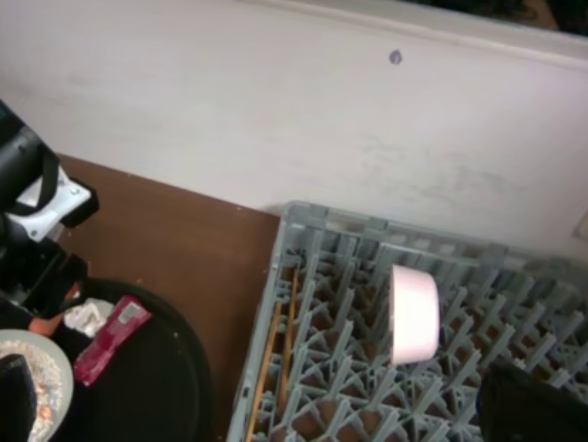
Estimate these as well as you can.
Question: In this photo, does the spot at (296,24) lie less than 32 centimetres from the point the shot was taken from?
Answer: no

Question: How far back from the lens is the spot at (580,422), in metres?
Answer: approximately 0.072 metres

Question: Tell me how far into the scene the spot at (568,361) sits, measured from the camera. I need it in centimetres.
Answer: approximately 67.8 centimetres

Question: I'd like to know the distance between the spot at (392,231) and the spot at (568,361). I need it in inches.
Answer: approximately 11.6 inches

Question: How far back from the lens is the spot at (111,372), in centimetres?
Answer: approximately 56.8 centimetres

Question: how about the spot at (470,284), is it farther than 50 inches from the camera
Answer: no

